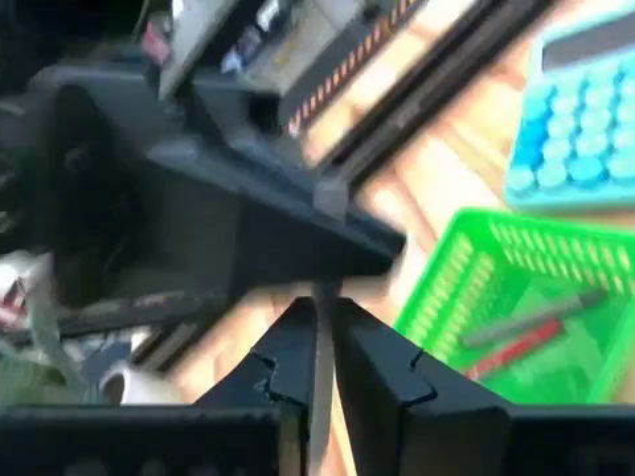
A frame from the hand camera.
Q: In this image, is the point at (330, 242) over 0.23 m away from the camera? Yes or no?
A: no
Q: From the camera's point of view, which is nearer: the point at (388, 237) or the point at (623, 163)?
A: the point at (388, 237)
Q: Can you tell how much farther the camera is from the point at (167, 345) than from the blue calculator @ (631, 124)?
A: approx. 0.289 m
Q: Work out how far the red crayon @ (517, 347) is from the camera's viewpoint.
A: approx. 0.269 m
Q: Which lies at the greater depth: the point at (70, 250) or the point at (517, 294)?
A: the point at (517, 294)
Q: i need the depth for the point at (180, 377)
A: approx. 0.532 m
